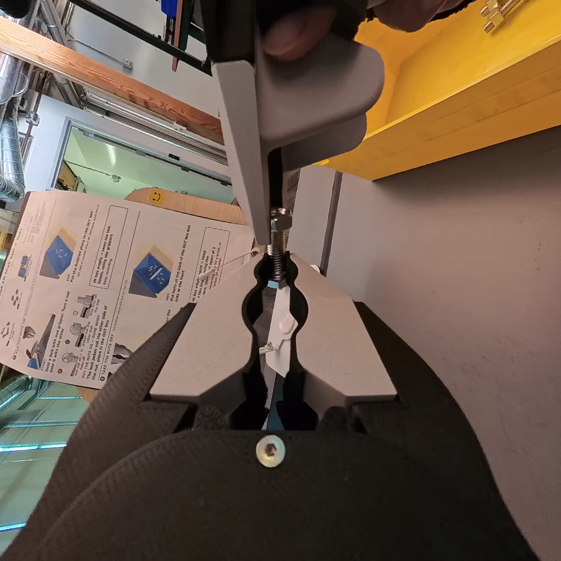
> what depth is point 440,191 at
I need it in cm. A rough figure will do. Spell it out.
twenty-nine centimetres
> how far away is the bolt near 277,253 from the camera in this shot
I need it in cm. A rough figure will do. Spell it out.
thirteen centimetres
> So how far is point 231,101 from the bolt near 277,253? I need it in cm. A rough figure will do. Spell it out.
seven centimetres
